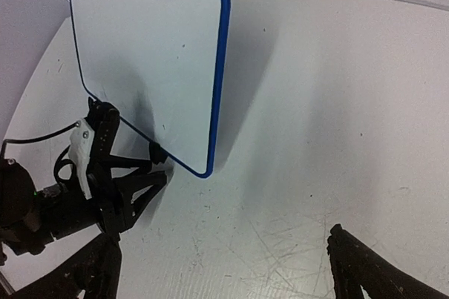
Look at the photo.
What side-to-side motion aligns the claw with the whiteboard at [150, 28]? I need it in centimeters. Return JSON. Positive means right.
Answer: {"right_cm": -7.1}
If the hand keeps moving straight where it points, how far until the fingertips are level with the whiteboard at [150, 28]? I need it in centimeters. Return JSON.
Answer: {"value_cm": 18.4}
